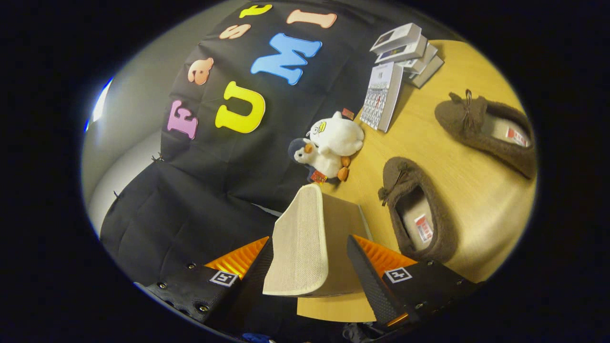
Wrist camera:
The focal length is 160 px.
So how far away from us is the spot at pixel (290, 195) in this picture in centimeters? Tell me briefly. About 108.0 centimeters.
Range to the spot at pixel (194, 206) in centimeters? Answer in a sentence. The camera is 79.1 centimeters from the spot at pixel (194, 206).
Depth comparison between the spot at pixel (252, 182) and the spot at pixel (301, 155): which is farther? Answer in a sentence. The spot at pixel (252, 182) is farther.
